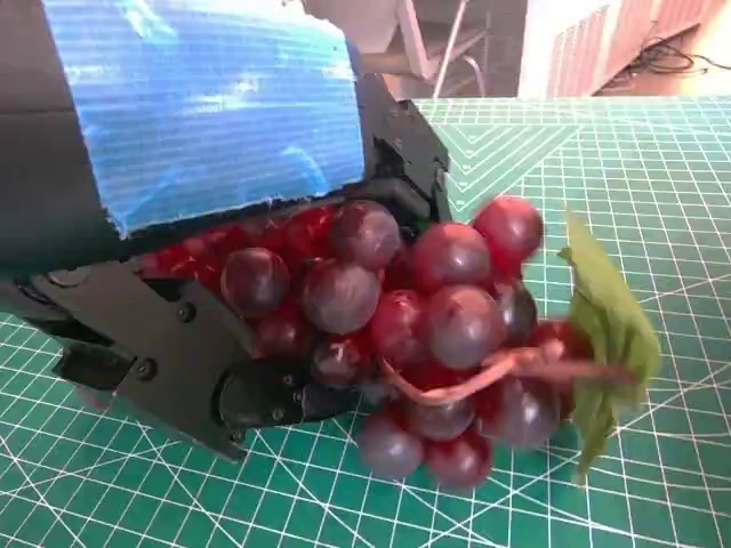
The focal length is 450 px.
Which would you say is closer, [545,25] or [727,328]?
[727,328]

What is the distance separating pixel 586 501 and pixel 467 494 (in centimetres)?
2.9

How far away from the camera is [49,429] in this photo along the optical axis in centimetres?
14.6

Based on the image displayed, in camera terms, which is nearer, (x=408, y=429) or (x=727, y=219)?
(x=408, y=429)

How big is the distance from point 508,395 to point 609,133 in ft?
0.689

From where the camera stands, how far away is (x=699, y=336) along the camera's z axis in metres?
0.144

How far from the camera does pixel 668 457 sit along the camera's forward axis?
0.117 metres

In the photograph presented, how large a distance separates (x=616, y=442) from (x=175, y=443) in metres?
0.129

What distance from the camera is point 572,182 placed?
21.9 cm

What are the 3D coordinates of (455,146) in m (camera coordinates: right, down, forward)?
(0.052, -0.075, 0.256)

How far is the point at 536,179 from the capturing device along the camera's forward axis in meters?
0.223

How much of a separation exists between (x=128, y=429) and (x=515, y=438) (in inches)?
4.67

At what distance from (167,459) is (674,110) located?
315 millimetres

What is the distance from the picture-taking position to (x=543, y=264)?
0.178 meters

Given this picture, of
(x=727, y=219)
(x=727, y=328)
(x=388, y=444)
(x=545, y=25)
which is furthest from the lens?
(x=545, y=25)

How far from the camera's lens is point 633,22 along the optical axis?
1.999m

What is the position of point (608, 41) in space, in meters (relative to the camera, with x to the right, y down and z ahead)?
(1.049, -1.011, 1.904)

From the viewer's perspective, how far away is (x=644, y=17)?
2.064 metres

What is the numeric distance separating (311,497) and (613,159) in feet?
0.710

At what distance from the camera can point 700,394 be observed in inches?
5.09

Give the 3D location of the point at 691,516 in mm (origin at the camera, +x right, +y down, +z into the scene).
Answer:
(79, 58, 107)

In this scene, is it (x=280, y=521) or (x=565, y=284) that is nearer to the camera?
(x=280, y=521)

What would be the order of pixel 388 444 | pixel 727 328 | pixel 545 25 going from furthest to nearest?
pixel 545 25 → pixel 727 328 → pixel 388 444
